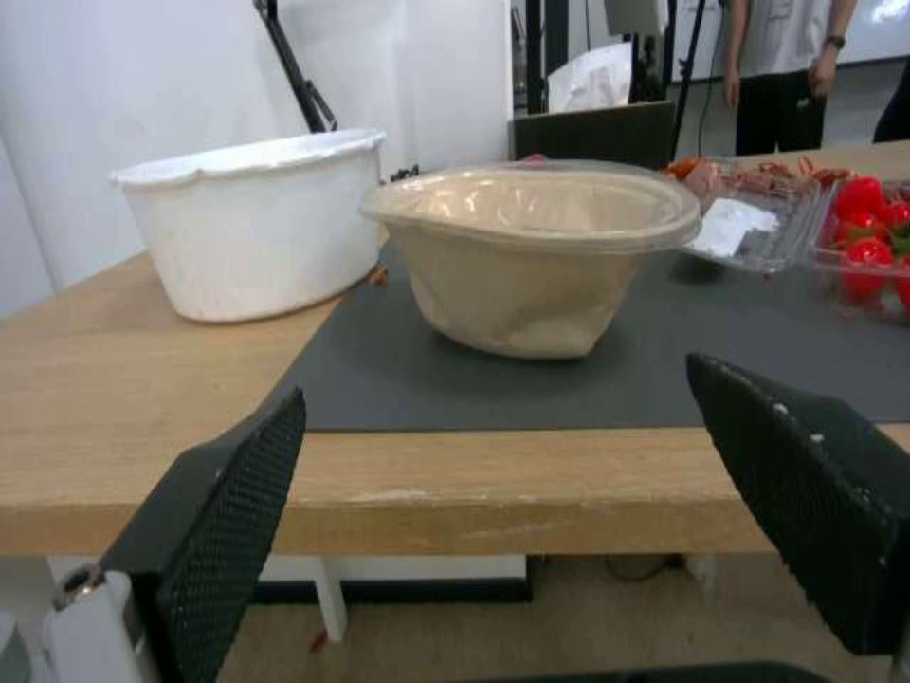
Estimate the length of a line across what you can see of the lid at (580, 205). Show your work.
Physical size ≈ 20.3 cm
Endpoints: (368, 195), (699, 211)
Size in the image = √((699 − 368)² + (211 − 195)²) = 331 px
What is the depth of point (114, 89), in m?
0.794
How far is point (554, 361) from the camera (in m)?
0.269
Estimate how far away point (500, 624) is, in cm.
105.6
